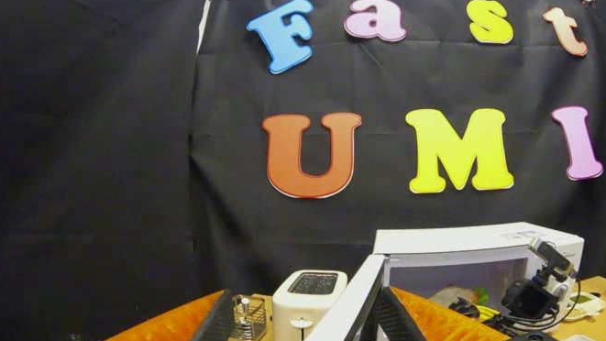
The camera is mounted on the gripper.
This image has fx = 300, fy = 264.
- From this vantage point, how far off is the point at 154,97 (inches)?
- Around 31.6 inches.
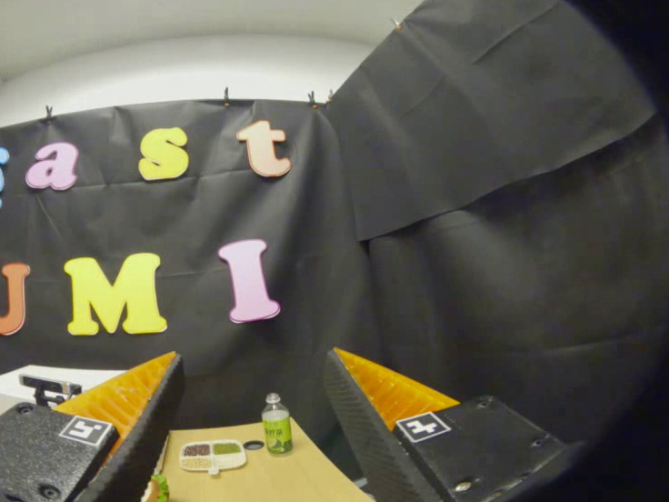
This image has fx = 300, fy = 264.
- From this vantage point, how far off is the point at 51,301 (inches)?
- Around 23.6 inches.
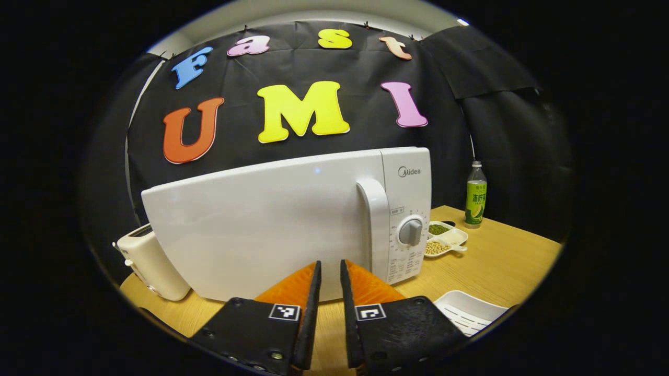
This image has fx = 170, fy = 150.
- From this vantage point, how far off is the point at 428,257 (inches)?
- Around 11.1 inches.
